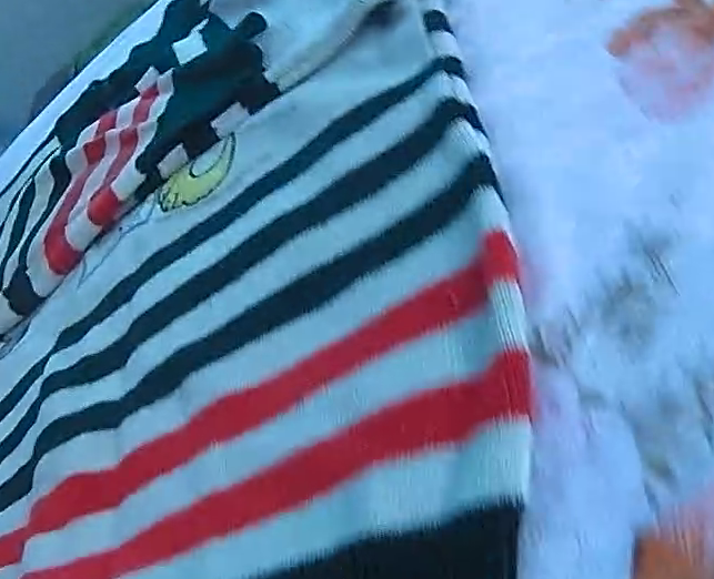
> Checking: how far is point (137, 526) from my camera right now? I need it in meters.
0.259 meters from the camera.
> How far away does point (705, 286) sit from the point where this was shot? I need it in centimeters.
The depth is 20.1 centimeters.
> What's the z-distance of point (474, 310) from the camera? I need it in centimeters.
23.4 centimeters, roughly.
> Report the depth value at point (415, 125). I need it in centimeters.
Roughly 31.0 centimeters from the viewpoint.
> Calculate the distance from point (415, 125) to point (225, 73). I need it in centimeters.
roughly 17.5 centimeters
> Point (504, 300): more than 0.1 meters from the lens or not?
yes
